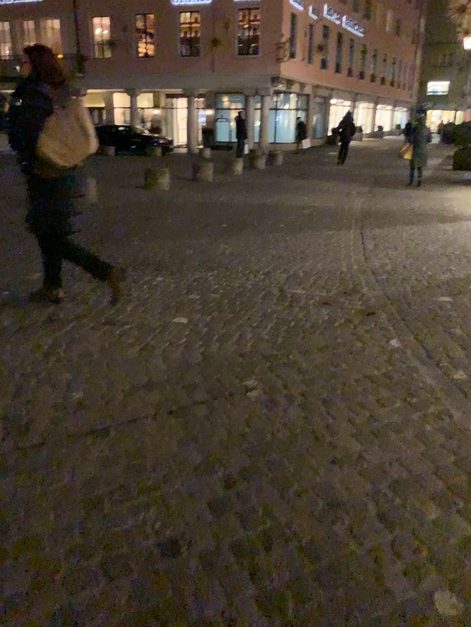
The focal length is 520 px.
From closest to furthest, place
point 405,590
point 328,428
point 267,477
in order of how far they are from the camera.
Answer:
point 405,590, point 267,477, point 328,428

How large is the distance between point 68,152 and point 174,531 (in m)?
2.29

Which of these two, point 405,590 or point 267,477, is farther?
point 267,477

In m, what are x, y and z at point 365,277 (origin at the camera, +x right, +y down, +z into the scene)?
(1.14, -0.26, 4.52)

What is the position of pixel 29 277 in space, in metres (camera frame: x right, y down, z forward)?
(-1.73, -0.25, 4.40)

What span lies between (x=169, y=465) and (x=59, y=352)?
128 centimetres

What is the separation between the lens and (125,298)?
3.85m

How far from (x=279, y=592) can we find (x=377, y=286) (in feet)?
10.3

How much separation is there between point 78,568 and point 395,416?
4.78ft

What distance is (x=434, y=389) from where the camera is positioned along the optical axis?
2.59 metres

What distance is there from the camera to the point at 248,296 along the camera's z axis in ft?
13.0

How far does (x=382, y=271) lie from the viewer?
4672 millimetres

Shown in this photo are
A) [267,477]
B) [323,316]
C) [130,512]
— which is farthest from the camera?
[323,316]

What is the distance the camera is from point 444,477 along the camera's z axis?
1.92m

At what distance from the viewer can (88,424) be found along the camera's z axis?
2264mm

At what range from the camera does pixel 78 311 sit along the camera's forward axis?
11.8 feet

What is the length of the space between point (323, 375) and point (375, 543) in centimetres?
117

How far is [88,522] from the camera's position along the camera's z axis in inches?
67.1

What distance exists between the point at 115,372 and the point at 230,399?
670 mm

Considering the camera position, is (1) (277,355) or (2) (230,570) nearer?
(2) (230,570)

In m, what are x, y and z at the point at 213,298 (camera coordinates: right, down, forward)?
(-0.16, -0.06, 3.88)

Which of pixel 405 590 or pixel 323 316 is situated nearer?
pixel 405 590

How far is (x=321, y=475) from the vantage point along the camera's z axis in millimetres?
1930
